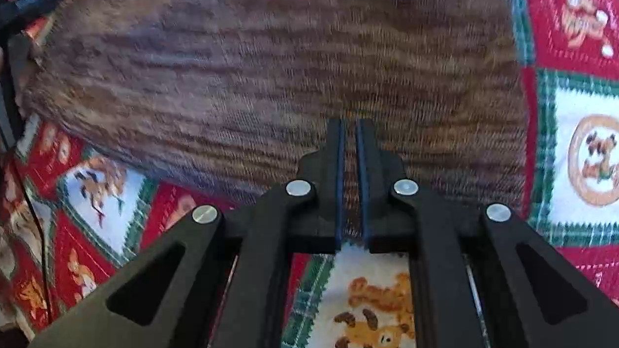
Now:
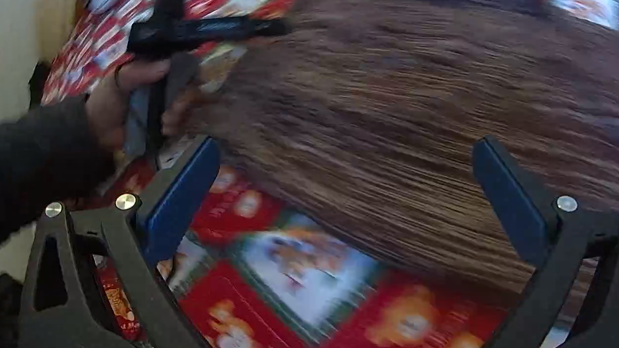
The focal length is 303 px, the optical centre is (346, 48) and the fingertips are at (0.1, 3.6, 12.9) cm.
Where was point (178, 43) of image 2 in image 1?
[7, 27]
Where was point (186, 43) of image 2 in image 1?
[13, 25]
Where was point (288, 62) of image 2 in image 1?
[81, 10]
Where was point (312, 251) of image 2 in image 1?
[105, 179]
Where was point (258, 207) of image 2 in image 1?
[69, 151]
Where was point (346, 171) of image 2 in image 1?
[112, 92]
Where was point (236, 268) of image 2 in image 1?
[68, 214]
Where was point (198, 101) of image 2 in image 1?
[33, 74]
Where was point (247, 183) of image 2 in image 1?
[61, 132]
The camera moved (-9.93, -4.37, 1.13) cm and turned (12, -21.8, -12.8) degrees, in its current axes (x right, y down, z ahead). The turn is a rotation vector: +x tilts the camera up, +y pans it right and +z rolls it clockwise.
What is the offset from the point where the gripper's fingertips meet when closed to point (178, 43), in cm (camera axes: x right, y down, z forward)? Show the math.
Match in image 1: (7, 27)
Lens distortion: too large to triangulate
Depth by eye: about 23.8 cm
Right of the camera: about -14.8 cm
Down from the camera: about -0.4 cm
Offset = (right, down, depth) - fingertips = (-14.8, -0.4, 23.8) - (0.1, 3.6, 12.9) = (-14.9, -4.0, 10.9) cm
Between the fingers? no
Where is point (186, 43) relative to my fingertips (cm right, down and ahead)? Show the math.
Match in image 1: (13, 25)
Lens distortion: too large to triangulate
Depth by eye: about 24.3 cm
Right of the camera: about -14.2 cm
Down from the camera: about -0.4 cm
Offset = (right, down, depth) - fingertips = (-14.2, -0.4, 24.3) - (0.1, 3.6, 12.9) = (-14.3, -4.0, 11.4) cm
Between the fingers? no
